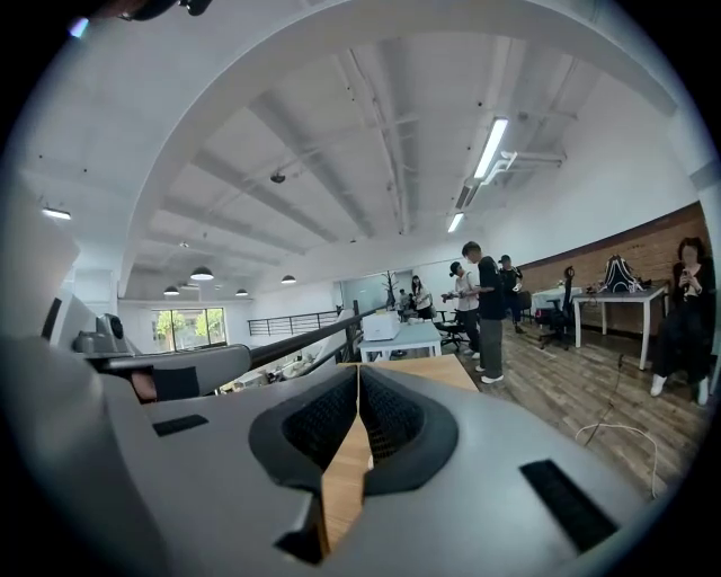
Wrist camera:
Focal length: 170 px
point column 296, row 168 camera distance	2.47 metres.
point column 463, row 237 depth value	5.13 metres.
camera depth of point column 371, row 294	6.71 metres.
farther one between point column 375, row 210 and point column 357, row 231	Point column 357, row 231.
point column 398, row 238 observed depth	5.94 metres.
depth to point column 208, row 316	5.96 metres.
